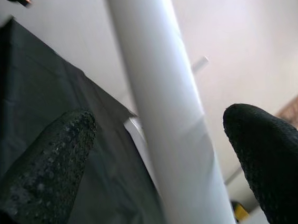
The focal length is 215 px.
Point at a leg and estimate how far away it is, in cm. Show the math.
Location: (160, 103)
Edge pixels: (135, 105), (196, 89)
Span in the image = √((196 − 135)² + (105 − 89)²) = 63 px
True span ≈ 2.9 cm
Distance = focal length × true span ÷ span in the image = 215 × 2.9 ÷ 63 = 9.9 cm
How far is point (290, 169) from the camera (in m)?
0.061
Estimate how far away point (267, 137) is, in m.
0.073
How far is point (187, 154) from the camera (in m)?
0.087
